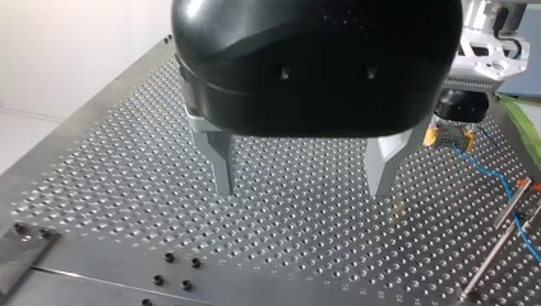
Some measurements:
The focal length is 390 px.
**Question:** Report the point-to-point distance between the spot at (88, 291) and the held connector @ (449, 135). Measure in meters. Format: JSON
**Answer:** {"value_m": 0.501}

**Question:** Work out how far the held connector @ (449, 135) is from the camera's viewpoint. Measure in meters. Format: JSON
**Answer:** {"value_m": 0.563}

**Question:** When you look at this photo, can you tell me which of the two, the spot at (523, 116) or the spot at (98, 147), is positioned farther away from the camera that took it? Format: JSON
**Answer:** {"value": "spot at (523, 116)"}

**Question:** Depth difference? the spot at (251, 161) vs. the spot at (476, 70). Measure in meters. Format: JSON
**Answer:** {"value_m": 0.157}

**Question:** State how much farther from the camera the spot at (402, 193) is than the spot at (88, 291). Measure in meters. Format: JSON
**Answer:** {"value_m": 0.191}

